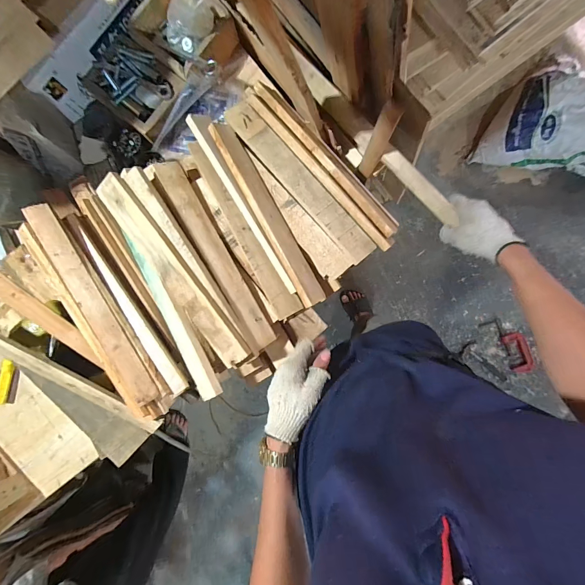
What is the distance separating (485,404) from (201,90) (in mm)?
682

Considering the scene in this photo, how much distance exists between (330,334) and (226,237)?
89.9 cm

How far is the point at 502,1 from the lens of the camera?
573 millimetres

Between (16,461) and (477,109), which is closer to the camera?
(16,461)

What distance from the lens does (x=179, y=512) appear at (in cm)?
132.5

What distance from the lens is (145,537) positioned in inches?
35.97

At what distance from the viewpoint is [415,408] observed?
32.8 cm

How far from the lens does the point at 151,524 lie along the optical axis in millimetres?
951

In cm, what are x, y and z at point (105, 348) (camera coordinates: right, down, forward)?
(-30.8, 9.2, 50.2)

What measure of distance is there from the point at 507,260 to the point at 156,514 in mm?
1197

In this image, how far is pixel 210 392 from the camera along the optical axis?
1.654 feet

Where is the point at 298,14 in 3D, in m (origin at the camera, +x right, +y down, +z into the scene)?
(0.012, -0.508, 0.556)

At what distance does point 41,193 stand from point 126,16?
1.217 ft

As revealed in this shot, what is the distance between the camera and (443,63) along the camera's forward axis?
84.2 centimetres

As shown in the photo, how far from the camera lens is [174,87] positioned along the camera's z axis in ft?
1.897

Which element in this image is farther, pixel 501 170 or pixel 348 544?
pixel 501 170

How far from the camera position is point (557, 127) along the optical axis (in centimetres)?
109.6

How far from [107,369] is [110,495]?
128.3 centimetres

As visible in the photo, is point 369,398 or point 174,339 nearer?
point 369,398

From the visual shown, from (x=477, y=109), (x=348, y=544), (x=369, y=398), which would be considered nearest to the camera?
(x=348, y=544)

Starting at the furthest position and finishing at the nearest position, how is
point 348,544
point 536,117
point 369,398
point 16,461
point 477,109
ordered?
point 477,109
point 536,117
point 16,461
point 369,398
point 348,544

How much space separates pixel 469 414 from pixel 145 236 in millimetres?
498

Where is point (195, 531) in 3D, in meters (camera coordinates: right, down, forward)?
(-0.426, 1.044, 1.331)
